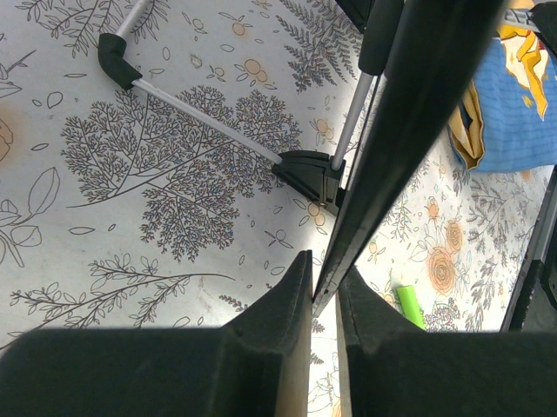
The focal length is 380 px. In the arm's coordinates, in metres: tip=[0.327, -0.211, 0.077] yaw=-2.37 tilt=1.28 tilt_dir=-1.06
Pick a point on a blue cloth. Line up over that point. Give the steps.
Blue cloth: pixel (527, 142)
Where the gripper would land: (241, 277)
Offset right in the picture ≈ 0.392 m
Offset up in the picture ≈ 0.213 m
Picture right, in the arm's axes = (cos(yaw), sin(yaw)) = (cos(-2.37), sin(-2.37)) = (-0.717, -0.697)
Picture up, in the arm's axes = (-sin(yaw), cos(yaw)) = (0.697, -0.717)
Move = offset right × picture right + offset up × picture up = 0.392 × (-0.717, -0.697) + 0.213 × (0.697, -0.717) = (-0.133, -0.426) m
New position = tip + move = (0.327, -0.211) + (-0.133, -0.426) = (0.194, -0.637) m
Length of the move = √((-0.133)² + (-0.426)²) = 0.446 m
Lined up before moving (within 0.02 m)? 0.446 ≥ 0.02, so no
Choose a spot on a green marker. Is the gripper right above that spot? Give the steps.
Green marker: pixel (406, 294)
Where the gripper would land: (241, 277)
Offset right in the picture ≈ 0.132 m
Offset up in the picture ≈ -0.001 m
Picture right, in the arm's axes = (cos(yaw), sin(yaw)) = (cos(-2.37), sin(-2.37)) = (-0.717, -0.697)
Picture up, in the arm's axes = (-sin(yaw), cos(yaw)) = (0.697, -0.717)
Move = offset right × picture right + offset up × picture up = 0.132 × (-0.717, -0.697) + (-0.001) × (0.697, -0.717) = (-0.095, -0.091) m
New position = tip + move = (0.327, -0.211) + (-0.095, -0.091) = (0.232, -0.302) m
Length of the move = √((-0.095)² + (-0.091)²) = 0.132 m
Lined up (within 0.02 m)? 0.132 ≥ 0.02, so no
